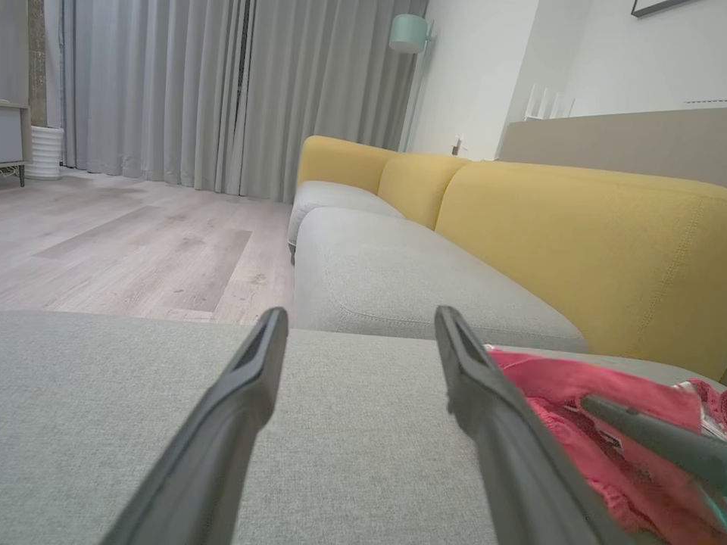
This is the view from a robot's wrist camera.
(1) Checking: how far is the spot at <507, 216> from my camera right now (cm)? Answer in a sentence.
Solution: The spot at <507, 216> has a depth from the camera of 119.7cm.
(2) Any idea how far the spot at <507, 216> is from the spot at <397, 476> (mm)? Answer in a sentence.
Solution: Measured point to point, the spot at <507, 216> and the spot at <397, 476> are 1095mm apart.
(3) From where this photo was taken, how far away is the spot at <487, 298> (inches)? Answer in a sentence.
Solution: The distance from the camera to the spot at <487, 298> is 29.8in.
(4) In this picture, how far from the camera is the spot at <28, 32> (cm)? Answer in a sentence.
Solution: Along the camera's viewing axis, the spot at <28, 32> is 234.5cm out.
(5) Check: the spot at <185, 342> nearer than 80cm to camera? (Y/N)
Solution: Y
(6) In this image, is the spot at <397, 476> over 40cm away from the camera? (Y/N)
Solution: N
